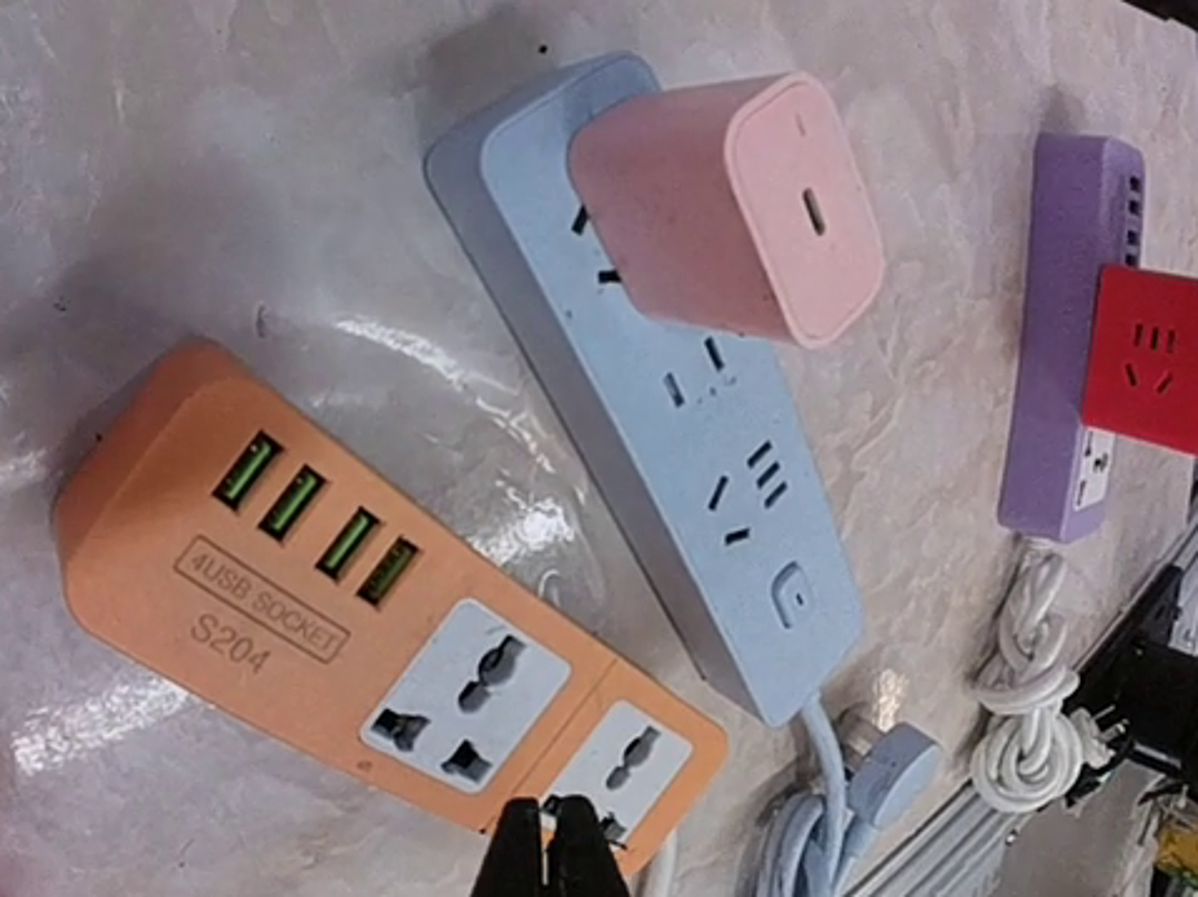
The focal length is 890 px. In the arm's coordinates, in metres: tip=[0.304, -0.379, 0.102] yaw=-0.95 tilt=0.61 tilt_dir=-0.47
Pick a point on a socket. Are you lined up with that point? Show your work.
Socket: at (244, 559)
Where the gripper would land, going straight down: (349, 636)
Offset right in the image ≈ -0.017 m
Offset up in the image ≈ 0.018 m
Image right, in the arm's axes = (cos(yaw), sin(yaw)) = (cos(-0.95), sin(-0.95)) = (0.582, -0.813)
Image up, in the arm's axes = (-sin(yaw), cos(yaw)) = (0.813, 0.582)
Move = offset right × image right + offset up × image up = -0.017 × (0.582, -0.813) + 0.018 × (0.813, 0.582) = (0.005, 0.024) m
Target = tip + move = (0.304, -0.379) + (0.005, 0.024) = (0.309, -0.355) m
Length of the move = √(0.005² + 0.024²) = 0.025 m
Lined up (within 0.02 m)? 0.025 ≥ 0.02, so no
